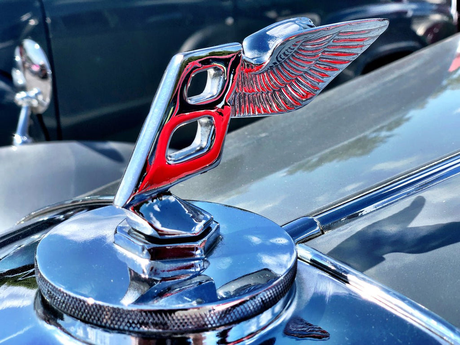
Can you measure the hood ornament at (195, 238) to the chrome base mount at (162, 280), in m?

0.018 meters

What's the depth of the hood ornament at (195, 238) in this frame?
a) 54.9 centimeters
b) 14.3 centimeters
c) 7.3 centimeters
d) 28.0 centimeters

d) 28.0 centimeters

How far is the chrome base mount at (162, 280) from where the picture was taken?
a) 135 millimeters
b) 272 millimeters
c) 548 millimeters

b) 272 millimeters

